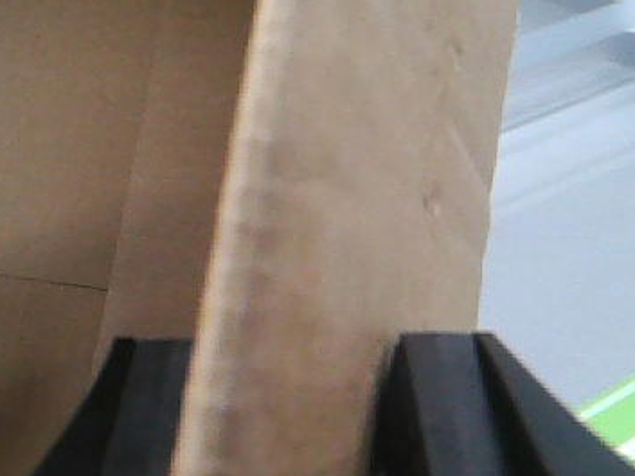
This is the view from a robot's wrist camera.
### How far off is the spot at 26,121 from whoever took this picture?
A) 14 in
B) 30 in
A)

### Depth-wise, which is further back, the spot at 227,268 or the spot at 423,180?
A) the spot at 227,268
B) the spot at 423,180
B)

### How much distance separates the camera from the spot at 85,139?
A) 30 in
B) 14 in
B)

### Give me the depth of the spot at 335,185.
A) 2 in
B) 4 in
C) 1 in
B)

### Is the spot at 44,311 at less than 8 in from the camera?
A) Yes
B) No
B)

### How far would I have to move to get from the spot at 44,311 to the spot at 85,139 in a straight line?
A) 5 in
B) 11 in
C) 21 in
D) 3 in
D)

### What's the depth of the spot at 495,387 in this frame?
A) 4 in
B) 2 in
A)

